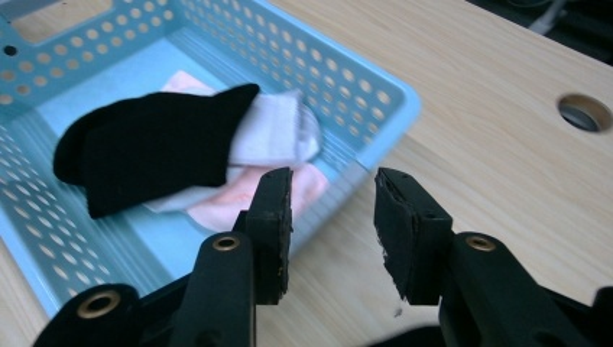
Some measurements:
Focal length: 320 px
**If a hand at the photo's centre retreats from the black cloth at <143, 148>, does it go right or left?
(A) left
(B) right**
B

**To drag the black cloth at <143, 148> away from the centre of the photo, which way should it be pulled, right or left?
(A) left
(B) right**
A

